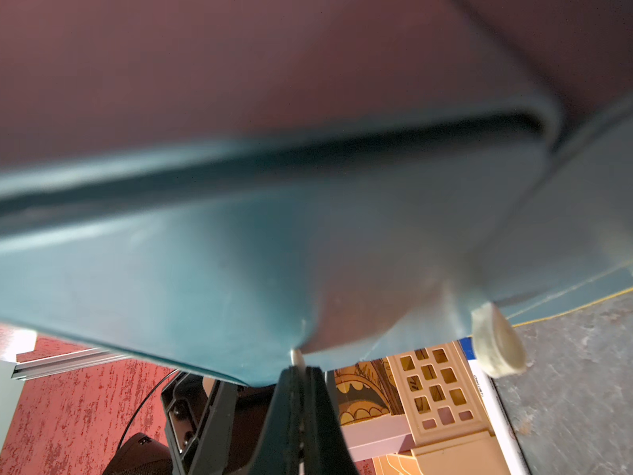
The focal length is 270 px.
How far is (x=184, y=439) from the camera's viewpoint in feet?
0.509

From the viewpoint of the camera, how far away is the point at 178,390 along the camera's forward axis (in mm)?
174

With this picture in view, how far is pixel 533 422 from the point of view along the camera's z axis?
250 millimetres

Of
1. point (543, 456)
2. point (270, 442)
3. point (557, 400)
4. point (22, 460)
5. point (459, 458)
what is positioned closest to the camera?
point (270, 442)

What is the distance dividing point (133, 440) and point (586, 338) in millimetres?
359

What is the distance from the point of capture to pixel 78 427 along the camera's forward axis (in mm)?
610

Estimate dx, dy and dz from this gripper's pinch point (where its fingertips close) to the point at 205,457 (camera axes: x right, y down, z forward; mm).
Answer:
(-56, 65, 49)

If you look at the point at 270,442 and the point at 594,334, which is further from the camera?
the point at 594,334

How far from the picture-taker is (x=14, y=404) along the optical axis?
2.053 ft

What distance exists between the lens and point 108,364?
68.1 cm

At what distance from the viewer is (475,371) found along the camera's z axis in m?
0.295

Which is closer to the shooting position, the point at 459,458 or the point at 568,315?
the point at 568,315

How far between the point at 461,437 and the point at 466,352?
79 millimetres

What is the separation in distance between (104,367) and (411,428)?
779mm

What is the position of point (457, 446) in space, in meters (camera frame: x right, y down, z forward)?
(0.144, 0.200, 0.287)

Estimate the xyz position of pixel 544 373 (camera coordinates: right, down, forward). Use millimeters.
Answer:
(183, 102, 228)

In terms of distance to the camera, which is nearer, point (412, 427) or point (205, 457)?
point (205, 457)

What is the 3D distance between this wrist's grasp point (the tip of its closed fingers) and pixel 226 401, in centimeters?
8.8

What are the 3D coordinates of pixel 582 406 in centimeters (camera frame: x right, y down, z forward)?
(18.7, 11.1, 20.2)

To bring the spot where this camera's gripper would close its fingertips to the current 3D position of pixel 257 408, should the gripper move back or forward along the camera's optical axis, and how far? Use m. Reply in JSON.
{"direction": "forward", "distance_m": 0.117}

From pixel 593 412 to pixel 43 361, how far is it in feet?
3.362

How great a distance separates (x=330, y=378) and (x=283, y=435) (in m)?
0.129

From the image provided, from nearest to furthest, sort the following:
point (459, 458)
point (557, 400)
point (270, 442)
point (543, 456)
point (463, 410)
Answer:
point (270, 442) < point (557, 400) < point (543, 456) < point (459, 458) < point (463, 410)

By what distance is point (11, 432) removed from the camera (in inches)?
23.64

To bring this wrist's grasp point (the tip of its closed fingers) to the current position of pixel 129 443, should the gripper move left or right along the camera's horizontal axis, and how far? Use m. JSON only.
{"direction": "left", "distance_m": 0.159}

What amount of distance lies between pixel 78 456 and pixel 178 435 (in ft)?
2.385

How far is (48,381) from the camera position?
65.5cm
